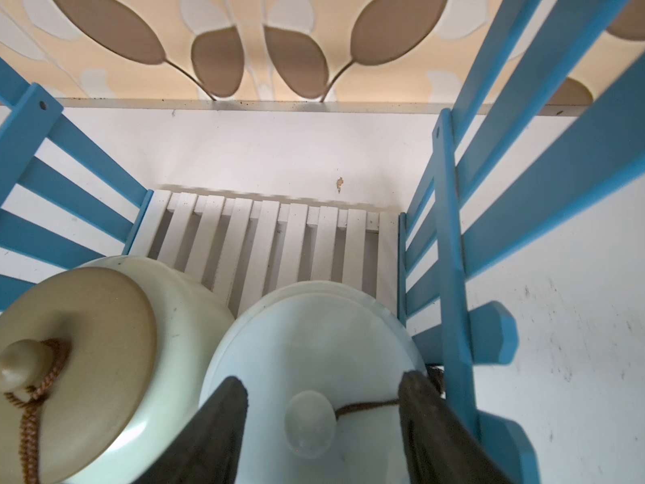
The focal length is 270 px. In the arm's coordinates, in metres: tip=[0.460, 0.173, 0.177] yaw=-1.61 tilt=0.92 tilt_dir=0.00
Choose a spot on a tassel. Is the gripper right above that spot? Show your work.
Tassel: at (30, 436)
Going straight down, the gripper lands at: (321, 390)
Gap right in the picture ≈ -0.130 m
Gap up in the picture ≈ -0.019 m
Picture right, in the arm's axes = (cos(yaw), sin(yaw)) = (cos(-1.61), sin(-1.61)) = (-0.039, -0.999)
Picture up, in the arm's axes = (-sin(yaw), cos(yaw)) = (0.999, -0.039)
Move = gap right × picture right + gap up × picture up = -0.130 × (-0.039, -0.999) + (-0.019) × (0.999, -0.039) = (-0.014, 0.131) m
Goal = tip + move = (0.460, 0.173) + (-0.014, 0.131) = (0.446, 0.304) m
Distance to move = √((-0.014)² + 0.131²) = 0.132 m
Lined up (within 0.02 m)? 0.132 ≥ 0.02, so no
